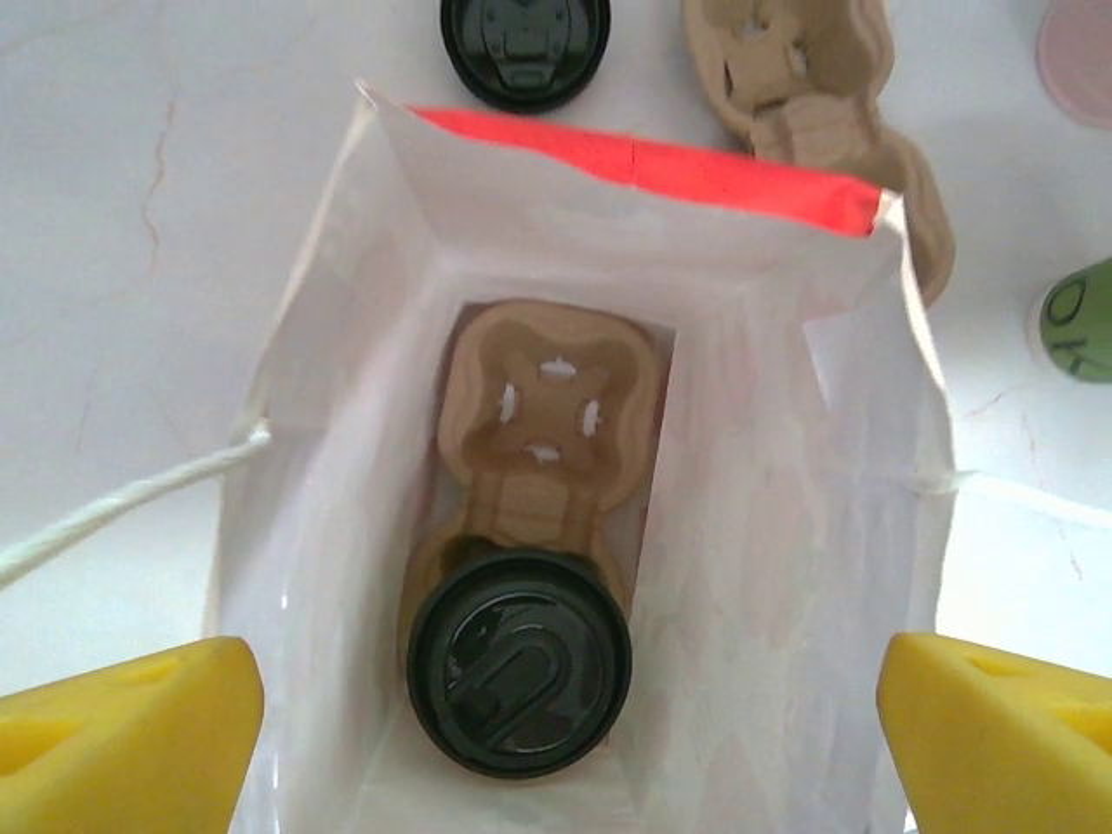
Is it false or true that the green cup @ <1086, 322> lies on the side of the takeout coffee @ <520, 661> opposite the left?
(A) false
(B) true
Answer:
B
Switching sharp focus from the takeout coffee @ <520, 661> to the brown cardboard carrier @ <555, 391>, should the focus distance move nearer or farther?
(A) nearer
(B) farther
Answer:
B
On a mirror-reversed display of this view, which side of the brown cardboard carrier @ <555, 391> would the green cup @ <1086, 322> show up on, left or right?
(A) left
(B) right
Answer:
A
